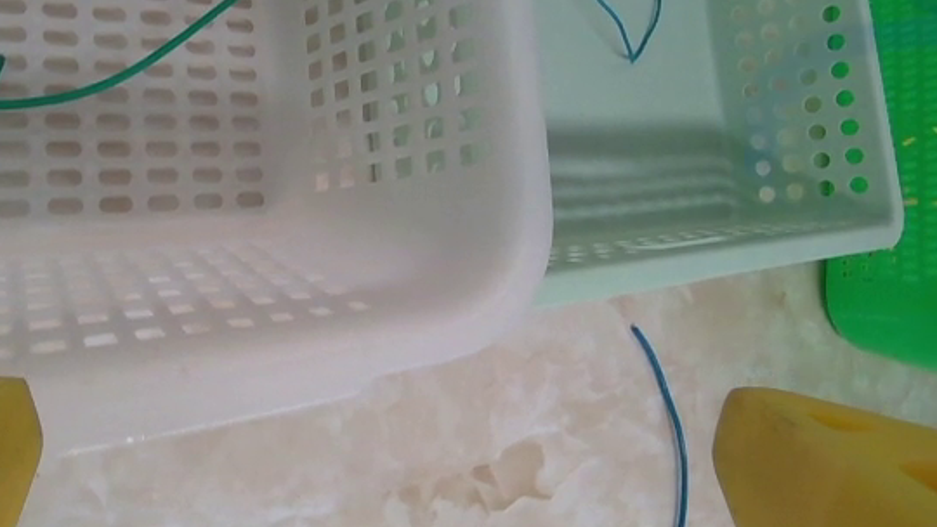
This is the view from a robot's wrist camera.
As seen in the photo, from the green basket seen at (882, 293) the gripper is off to the left.
The green basket seen at (882, 293), as compared with the white basket seen at (301, 214), is found further to the right in the image.
the depth move for the white basket seen at (301, 214) to reach the green basket seen at (882, 293), relative to the camera, is farther
